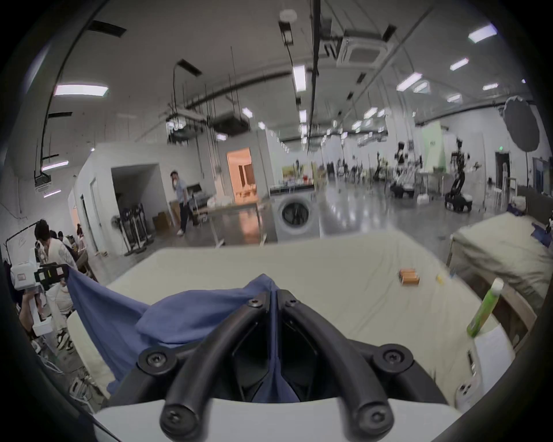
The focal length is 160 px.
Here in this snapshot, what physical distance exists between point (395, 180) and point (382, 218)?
7.024ft

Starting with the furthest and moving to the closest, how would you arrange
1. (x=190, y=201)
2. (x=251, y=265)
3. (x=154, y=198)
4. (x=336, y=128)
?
1. (x=336, y=128)
2. (x=190, y=201)
3. (x=154, y=198)
4. (x=251, y=265)

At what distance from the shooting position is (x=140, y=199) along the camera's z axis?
514.9 centimetres

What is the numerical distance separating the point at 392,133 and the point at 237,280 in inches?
301.59

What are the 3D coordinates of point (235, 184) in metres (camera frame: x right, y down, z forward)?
(-1.936, -1.726, 7.407)

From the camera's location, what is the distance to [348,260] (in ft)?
2.444

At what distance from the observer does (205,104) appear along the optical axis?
5.497 metres

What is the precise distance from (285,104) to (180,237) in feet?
27.730

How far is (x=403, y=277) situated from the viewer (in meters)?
0.504

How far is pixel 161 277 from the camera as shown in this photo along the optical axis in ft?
2.753

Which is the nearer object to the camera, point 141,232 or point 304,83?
point 304,83

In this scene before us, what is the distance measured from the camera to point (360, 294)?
520 millimetres

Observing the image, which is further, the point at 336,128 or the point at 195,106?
the point at 336,128

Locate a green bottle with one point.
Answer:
(485, 308)

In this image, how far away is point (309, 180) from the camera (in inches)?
82.36

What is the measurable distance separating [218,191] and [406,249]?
7.186 m

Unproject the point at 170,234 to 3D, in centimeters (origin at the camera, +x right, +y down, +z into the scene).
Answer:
(-317.3, 40.6, 422.2)

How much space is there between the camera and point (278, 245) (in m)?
1.077
